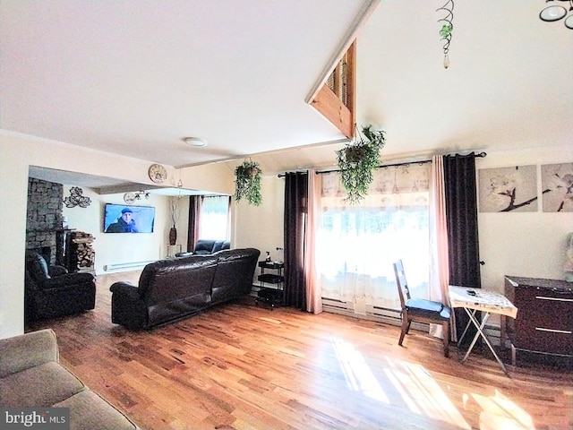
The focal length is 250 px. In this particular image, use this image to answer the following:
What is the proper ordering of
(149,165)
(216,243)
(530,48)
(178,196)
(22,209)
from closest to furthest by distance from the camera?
1. (530,48)
2. (22,209)
3. (149,165)
4. (216,243)
5. (178,196)

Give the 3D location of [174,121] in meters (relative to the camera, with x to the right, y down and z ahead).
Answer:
(-1.00, -0.84, 2.21)

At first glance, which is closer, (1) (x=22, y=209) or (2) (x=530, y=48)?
(2) (x=530, y=48)

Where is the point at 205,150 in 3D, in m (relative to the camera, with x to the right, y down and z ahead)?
(-1.02, -0.82, 3.12)

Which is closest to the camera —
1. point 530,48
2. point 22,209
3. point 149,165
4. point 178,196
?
point 530,48

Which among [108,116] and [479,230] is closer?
[108,116]

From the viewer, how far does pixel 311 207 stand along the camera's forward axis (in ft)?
14.1

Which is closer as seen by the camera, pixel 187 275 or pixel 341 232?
pixel 187 275

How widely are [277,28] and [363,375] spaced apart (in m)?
2.83

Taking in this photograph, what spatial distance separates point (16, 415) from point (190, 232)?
6342mm

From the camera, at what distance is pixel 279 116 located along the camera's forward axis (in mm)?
2092

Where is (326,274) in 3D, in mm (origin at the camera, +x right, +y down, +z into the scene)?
(686, 1025, 4250)

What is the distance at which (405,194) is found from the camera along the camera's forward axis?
3633 millimetres

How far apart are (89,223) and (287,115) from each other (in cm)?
650

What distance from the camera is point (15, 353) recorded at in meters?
1.51

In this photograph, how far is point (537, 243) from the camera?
2.88 m

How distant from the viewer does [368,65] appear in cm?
246

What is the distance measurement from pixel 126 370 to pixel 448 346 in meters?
3.49

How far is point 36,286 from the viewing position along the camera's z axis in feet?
11.3

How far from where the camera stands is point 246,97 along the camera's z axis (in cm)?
176

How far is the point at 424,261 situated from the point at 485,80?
7.34 feet

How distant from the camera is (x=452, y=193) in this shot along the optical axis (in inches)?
128

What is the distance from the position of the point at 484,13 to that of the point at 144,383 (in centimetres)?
412
